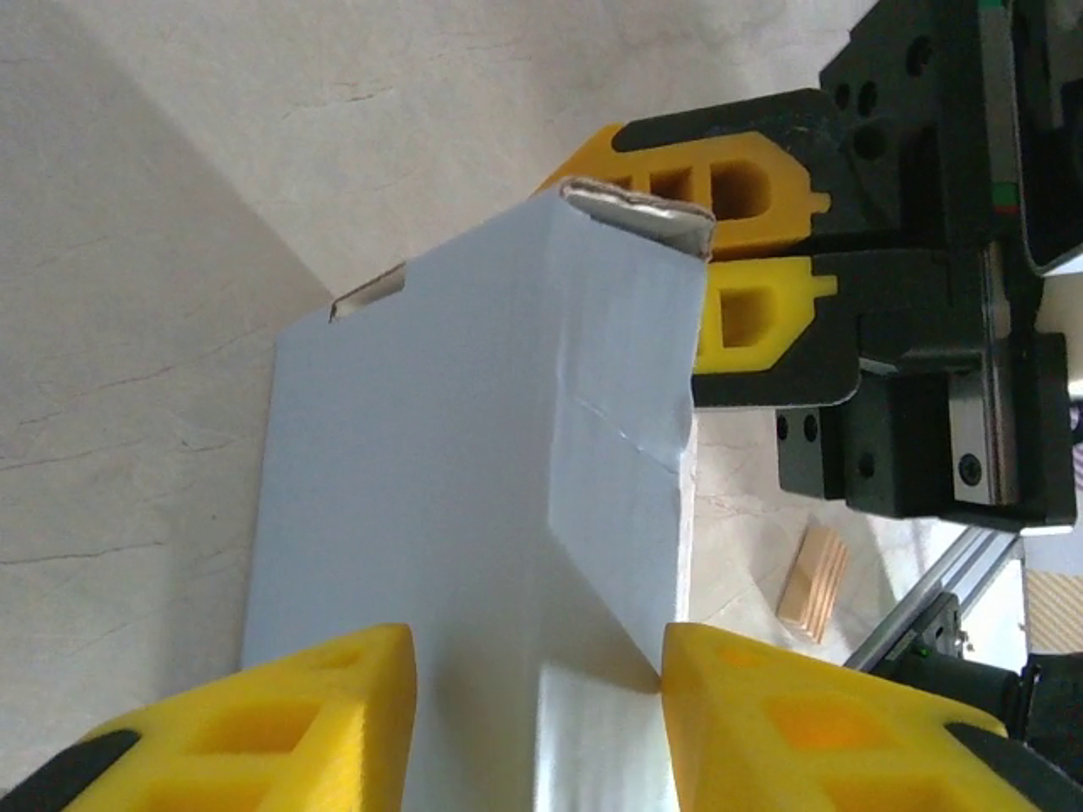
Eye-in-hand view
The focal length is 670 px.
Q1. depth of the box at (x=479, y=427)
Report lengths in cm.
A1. 10.0 centimetres.

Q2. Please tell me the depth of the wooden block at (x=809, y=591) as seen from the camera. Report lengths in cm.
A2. 36.7 centimetres.

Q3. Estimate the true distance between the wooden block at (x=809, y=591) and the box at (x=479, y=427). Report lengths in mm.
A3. 327 millimetres.

